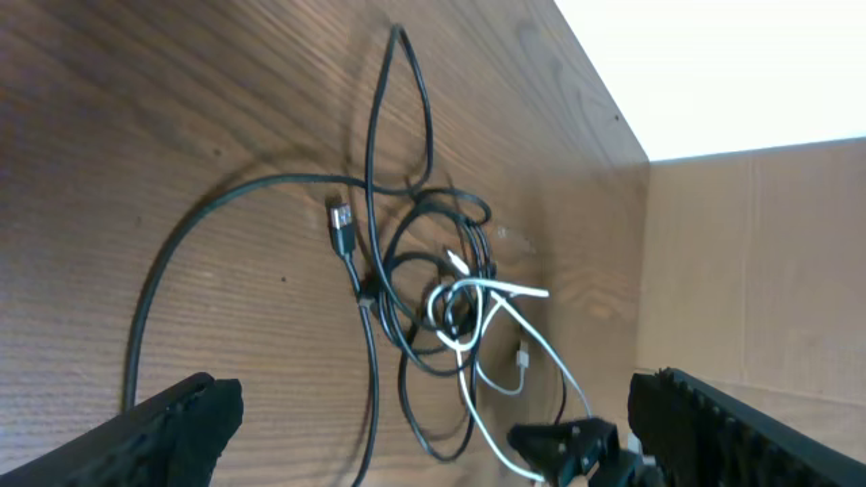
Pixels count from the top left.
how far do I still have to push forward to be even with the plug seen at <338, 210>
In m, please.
About 0.180 meters, forward only.
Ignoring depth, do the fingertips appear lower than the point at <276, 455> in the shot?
No.
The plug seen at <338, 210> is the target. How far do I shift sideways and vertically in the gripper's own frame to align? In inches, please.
You'd move 2.3 inches left and 1.1 inches down.
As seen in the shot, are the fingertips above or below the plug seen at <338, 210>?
The fingertips appear below the plug seen at <338, 210> in the shot.
